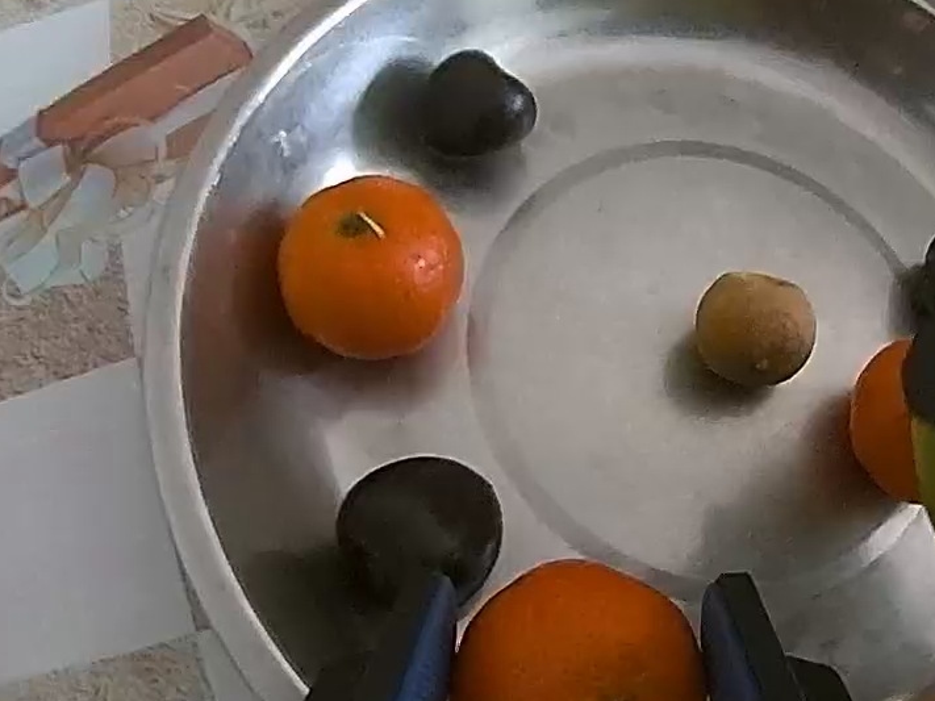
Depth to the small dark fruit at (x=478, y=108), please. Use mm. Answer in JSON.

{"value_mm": 174}

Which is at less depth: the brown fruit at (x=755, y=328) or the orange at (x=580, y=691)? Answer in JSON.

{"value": "orange"}

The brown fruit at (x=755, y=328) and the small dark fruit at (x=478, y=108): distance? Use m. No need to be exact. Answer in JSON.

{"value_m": 0.08}

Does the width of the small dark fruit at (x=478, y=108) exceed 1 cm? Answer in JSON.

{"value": true}

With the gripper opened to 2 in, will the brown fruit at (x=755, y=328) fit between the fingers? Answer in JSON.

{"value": true}

